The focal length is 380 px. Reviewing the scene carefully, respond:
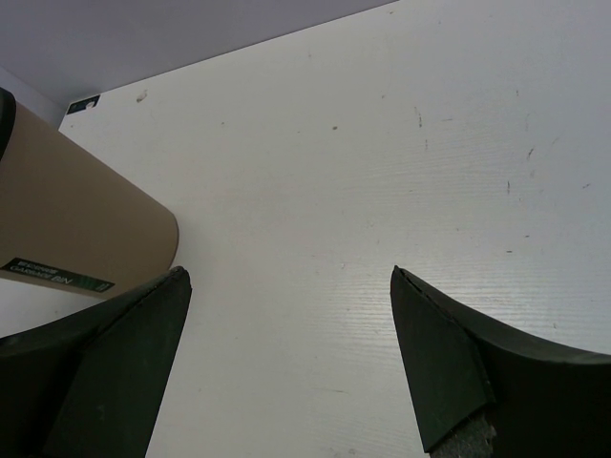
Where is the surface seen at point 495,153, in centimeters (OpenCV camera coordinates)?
(20.0, -8.6, 39.2)

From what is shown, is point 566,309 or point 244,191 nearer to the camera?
point 566,309

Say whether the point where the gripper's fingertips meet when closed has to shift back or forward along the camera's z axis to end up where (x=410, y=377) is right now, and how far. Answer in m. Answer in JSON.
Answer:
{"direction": "back", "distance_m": 0.029}

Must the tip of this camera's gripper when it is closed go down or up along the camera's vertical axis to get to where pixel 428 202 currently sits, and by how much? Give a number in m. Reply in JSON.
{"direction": "up", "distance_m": 0.051}

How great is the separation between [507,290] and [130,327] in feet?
1.086

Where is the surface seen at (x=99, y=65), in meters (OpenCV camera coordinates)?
(-0.422, -0.347, 0.758)

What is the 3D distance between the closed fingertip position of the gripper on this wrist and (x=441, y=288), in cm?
25.6

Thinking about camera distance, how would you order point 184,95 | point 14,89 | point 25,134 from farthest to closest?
point 14,89, point 184,95, point 25,134

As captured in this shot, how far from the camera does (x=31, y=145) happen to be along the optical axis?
35.5 centimetres

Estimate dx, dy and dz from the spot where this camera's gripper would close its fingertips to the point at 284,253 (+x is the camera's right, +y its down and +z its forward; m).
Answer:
(-0.019, 0.006, 0.306)

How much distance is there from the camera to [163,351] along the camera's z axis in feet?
0.402

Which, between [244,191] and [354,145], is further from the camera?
[244,191]

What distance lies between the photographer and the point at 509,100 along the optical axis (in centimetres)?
40.8

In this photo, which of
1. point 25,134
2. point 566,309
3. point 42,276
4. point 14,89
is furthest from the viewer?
point 14,89

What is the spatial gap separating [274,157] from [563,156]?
0.340 m

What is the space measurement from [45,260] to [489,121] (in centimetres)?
50.9

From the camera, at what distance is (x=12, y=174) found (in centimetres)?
34.1

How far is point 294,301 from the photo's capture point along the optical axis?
1.393 ft

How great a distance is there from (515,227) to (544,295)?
0.068 m

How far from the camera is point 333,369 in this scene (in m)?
0.375

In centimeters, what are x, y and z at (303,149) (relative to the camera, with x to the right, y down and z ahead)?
(-0.4, -11.6, 50.9)

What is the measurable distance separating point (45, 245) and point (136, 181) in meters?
0.273

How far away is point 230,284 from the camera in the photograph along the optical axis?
0.472m

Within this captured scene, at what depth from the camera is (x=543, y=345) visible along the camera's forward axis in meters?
0.075

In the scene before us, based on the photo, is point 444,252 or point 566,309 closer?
point 566,309

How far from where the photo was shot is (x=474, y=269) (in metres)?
0.356

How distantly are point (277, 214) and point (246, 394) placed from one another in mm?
217
